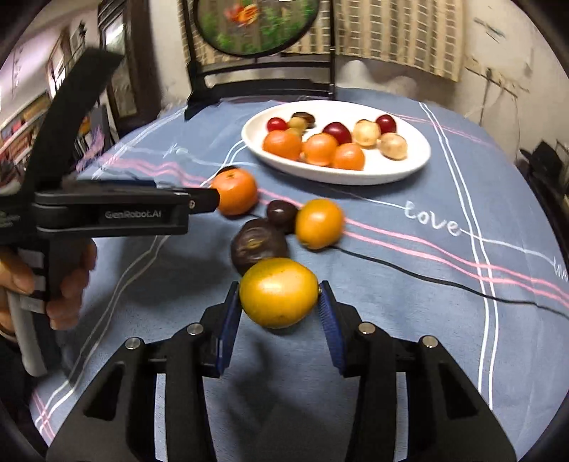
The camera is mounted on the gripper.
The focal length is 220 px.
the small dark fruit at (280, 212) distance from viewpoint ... 17.4 cm
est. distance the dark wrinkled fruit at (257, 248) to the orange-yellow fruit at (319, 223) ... 4.7 cm
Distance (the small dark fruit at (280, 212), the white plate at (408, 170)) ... 13.3 cm
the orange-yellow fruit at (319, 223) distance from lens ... 15.6 cm
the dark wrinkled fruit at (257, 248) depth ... 15.4 cm
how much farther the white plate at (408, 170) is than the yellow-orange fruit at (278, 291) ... 8.1 cm
